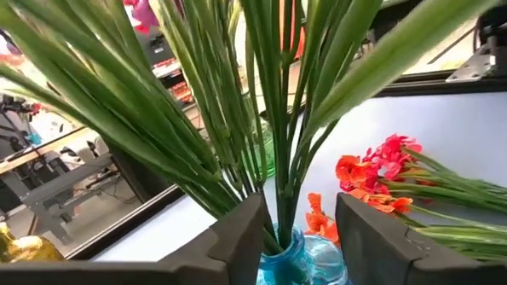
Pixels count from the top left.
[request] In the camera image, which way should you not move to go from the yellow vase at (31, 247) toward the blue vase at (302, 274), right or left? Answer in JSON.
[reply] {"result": "left"}
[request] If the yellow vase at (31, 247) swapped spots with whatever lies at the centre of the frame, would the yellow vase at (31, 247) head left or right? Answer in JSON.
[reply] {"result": "right"}
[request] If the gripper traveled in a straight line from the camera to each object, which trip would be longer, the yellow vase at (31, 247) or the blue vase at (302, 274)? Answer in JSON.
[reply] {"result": "the yellow vase"}
